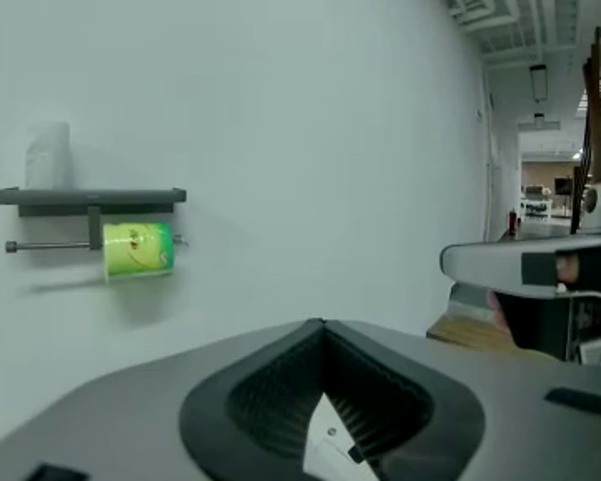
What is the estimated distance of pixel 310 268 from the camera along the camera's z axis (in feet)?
2.42

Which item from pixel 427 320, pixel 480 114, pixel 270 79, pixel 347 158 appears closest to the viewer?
pixel 270 79

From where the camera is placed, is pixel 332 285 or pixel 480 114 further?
pixel 480 114

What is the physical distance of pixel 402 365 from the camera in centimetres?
7.2

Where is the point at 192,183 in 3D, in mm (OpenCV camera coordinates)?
(-225, -112, 492)

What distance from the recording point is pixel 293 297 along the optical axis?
71.7 centimetres

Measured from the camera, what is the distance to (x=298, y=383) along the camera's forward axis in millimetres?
96

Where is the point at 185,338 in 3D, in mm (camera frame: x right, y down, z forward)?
(-257, 224, 538)

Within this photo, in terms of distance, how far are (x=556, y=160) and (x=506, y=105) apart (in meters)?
1.74

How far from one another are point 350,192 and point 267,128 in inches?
13.90

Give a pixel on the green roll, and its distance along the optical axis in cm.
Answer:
(135,248), 35.2 cm

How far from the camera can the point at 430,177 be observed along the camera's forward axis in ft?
3.91

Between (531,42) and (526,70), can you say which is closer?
(531,42)

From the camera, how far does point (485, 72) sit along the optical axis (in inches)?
75.14

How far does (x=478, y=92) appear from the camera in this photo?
5.877 ft

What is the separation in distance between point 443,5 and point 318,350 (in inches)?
91.80

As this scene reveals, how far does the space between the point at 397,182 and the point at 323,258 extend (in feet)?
1.60

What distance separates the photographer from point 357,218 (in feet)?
2.76
